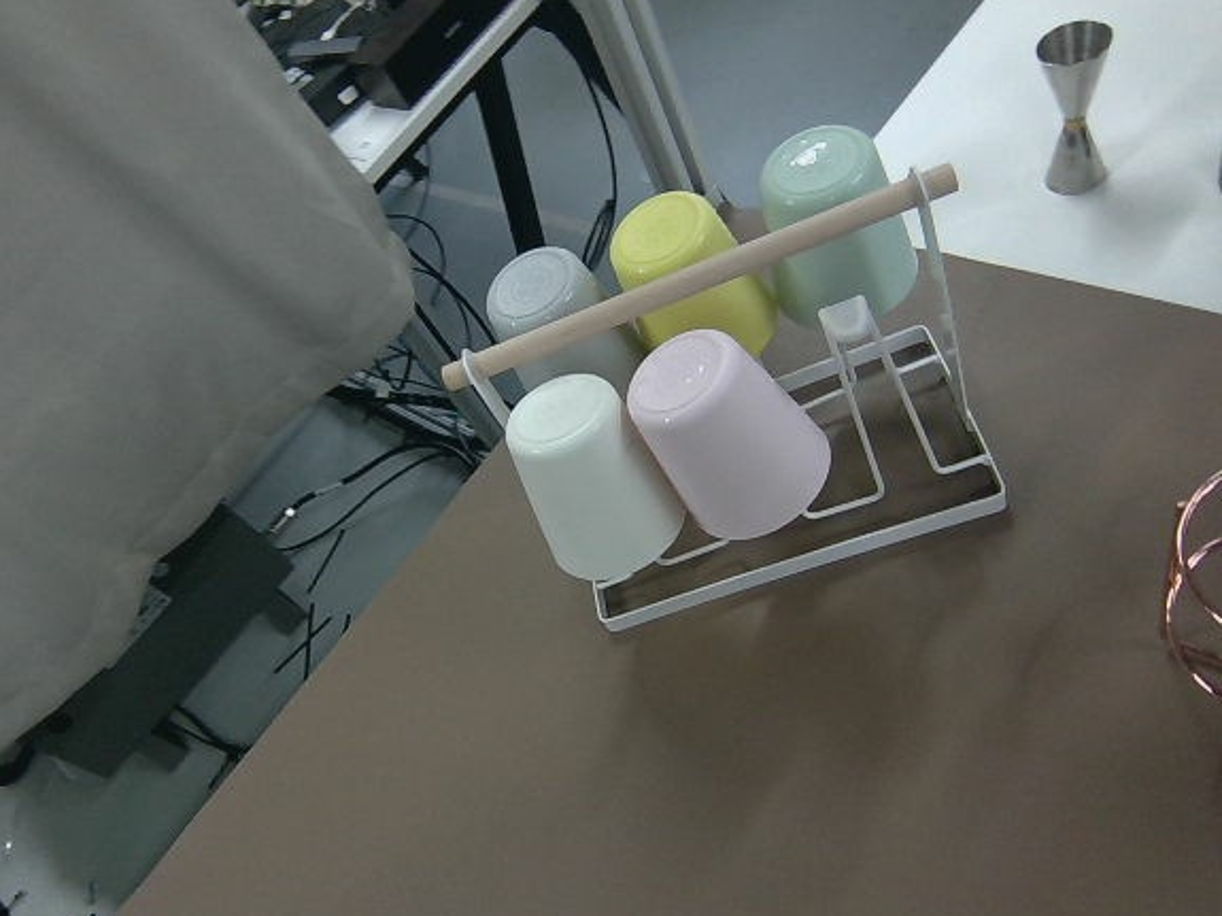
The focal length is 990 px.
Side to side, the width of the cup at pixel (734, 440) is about 6.4 cm.
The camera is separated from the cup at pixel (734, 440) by 44.1 cm.
